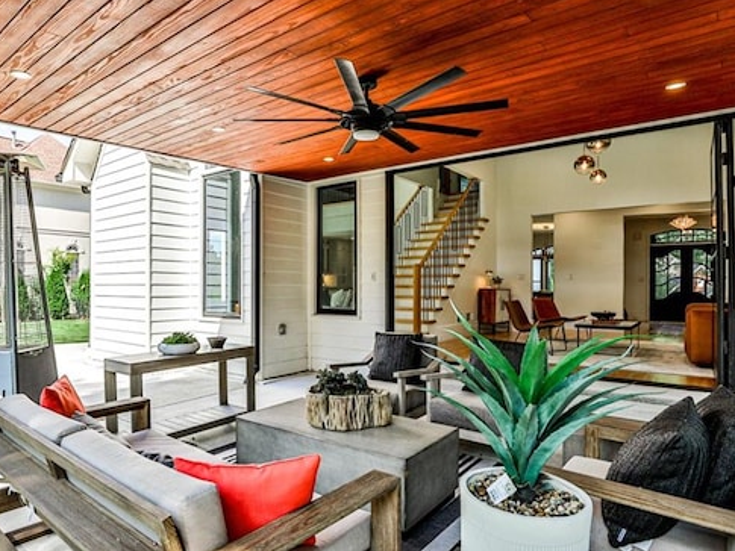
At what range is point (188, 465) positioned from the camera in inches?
56.8

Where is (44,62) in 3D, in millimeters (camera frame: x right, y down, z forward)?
(-2166, -1426, 3071)

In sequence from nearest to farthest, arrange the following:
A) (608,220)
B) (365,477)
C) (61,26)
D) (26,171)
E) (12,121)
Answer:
1. (365,477)
2. (61,26)
3. (26,171)
4. (12,121)
5. (608,220)

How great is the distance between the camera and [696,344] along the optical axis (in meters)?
6.73

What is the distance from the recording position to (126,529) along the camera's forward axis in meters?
1.34

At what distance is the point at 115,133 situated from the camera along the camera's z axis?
4653 millimetres

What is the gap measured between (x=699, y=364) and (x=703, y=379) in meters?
1.15

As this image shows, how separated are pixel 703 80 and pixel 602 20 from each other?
1552 millimetres

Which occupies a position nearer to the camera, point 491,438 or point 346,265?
point 491,438

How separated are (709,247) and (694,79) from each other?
12019 mm

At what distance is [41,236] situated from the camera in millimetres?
12212

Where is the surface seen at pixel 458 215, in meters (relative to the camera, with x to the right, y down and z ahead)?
(1.77, -1.18, 9.79)

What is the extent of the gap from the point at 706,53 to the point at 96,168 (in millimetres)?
8325

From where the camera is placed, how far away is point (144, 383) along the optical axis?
598cm

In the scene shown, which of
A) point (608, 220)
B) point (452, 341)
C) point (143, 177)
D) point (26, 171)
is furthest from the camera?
point (608, 220)

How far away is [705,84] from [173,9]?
390 centimetres

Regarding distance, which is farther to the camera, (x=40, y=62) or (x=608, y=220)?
(x=608, y=220)

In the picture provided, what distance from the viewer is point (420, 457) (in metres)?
2.51

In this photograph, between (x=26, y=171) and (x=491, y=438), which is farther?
(x=26, y=171)

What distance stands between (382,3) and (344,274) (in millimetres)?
4693

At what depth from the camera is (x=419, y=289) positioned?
23.8 ft

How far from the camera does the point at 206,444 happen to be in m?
3.76

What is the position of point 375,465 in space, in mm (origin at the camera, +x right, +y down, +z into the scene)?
(33, 978, 2433)
